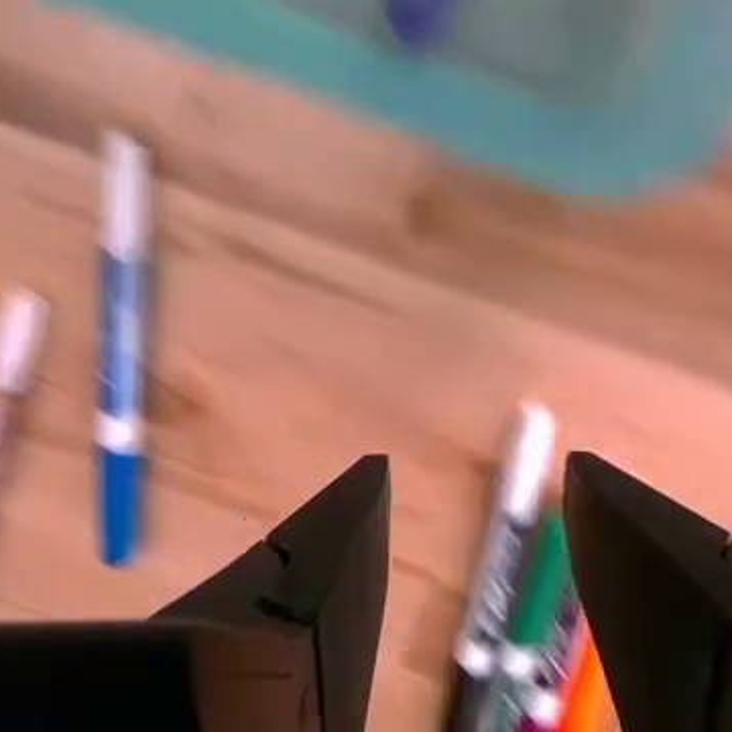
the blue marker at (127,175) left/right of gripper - left
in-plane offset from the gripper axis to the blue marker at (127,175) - 8 centimeters to the left, 4 centimeters up
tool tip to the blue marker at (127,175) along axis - 7 centimeters
